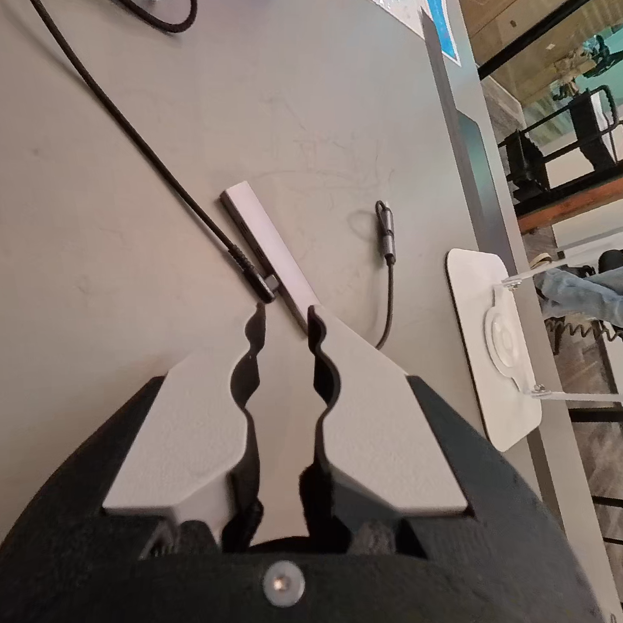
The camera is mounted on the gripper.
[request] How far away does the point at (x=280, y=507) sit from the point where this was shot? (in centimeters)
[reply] Along the camera's viewing axis, the point at (x=280, y=507) is 18.8 centimeters out.
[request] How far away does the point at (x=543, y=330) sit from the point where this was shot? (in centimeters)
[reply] Along the camera's viewing axis, the point at (x=543, y=330) is 57.2 centimeters out.
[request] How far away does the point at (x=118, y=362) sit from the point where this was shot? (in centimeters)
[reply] Along the camera's viewing axis, the point at (x=118, y=362) is 15.4 centimeters out.
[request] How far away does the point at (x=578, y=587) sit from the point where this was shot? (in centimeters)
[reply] Along the camera's viewing axis, the point at (x=578, y=587) is 5.2 centimeters out.
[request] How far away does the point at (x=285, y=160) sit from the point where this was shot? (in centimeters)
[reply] Along the camera's viewing axis, the point at (x=285, y=160) is 26.7 centimeters out.
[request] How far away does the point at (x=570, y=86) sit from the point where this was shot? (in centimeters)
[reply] Along the camera's viewing axis, the point at (x=570, y=86) is 379.4 centimeters out.
